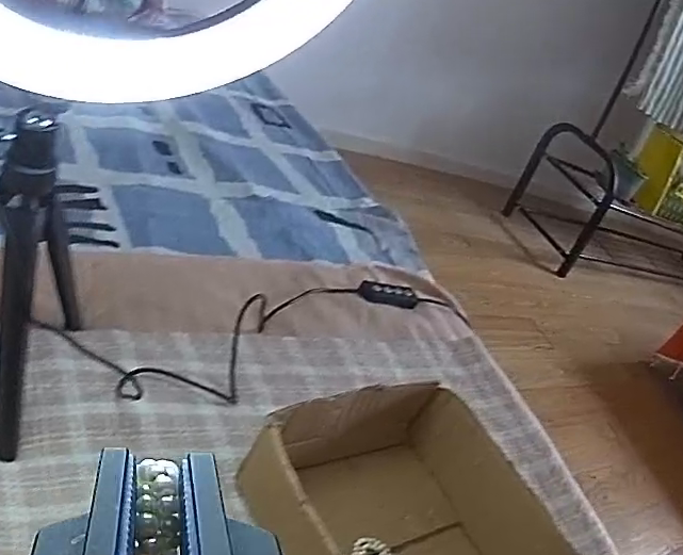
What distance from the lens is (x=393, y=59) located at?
6.119 ft

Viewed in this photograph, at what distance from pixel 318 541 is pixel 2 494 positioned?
18.1 cm

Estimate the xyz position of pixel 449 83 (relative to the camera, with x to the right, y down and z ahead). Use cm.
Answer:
(36.2, -60.0, 200.2)

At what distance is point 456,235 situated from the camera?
1.816 m

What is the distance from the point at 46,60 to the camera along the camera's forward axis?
0.275 m

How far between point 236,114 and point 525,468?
27.33 inches

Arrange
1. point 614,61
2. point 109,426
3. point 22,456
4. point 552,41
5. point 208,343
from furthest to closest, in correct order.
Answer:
point 614,61
point 552,41
point 208,343
point 109,426
point 22,456

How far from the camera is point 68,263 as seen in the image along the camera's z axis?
401mm

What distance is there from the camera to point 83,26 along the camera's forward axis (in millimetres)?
279

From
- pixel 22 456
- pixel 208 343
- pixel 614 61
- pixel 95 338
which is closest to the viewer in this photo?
pixel 22 456

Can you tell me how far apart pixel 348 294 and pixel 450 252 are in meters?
1.087

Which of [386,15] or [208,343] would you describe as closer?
[208,343]

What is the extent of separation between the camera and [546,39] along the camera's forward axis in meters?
2.051

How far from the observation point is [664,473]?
4.349 feet

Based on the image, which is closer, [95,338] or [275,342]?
[95,338]

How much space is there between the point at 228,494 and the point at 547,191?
2226mm

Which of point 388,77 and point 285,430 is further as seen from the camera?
point 388,77

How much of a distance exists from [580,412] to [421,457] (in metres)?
0.999

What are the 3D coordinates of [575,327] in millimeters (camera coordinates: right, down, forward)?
(638, 124, 1687)

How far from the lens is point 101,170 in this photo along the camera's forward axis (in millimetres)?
690

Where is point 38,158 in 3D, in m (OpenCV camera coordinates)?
(-0.157, -0.065, 0.317)

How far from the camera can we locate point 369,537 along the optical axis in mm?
413

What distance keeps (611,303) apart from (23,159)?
6.356 ft
